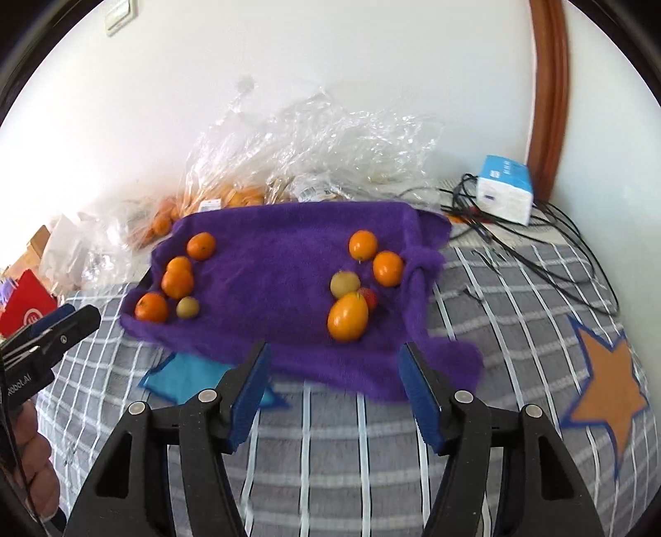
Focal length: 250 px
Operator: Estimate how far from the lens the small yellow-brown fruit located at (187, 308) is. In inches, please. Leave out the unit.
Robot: 9.4
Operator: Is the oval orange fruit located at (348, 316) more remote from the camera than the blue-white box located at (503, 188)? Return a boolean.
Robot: False
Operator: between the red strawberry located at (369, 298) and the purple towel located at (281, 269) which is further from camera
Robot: purple towel
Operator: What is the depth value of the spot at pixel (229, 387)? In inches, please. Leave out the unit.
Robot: 3.0
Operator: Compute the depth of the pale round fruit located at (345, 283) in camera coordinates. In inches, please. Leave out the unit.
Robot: 9.1
